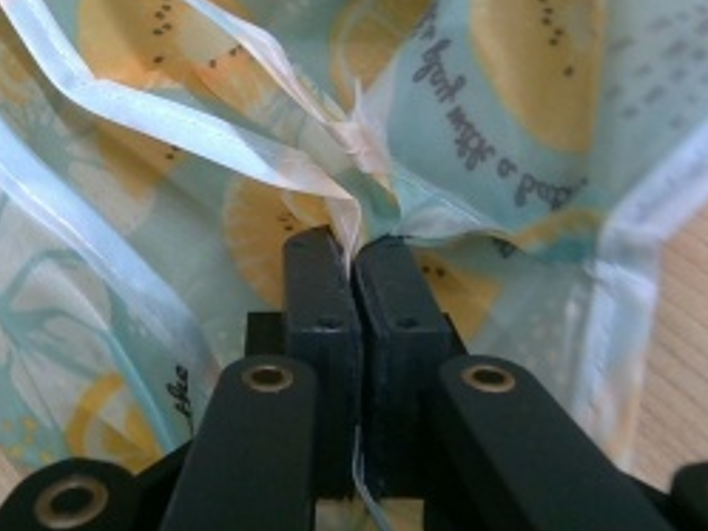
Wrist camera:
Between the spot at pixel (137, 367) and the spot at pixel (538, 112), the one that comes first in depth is the spot at pixel (137, 367).
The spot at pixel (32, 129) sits 11 centimetres from the camera.
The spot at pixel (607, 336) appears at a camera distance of 10 centimetres.
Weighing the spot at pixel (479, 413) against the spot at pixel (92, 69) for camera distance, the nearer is the spot at pixel (479, 413).
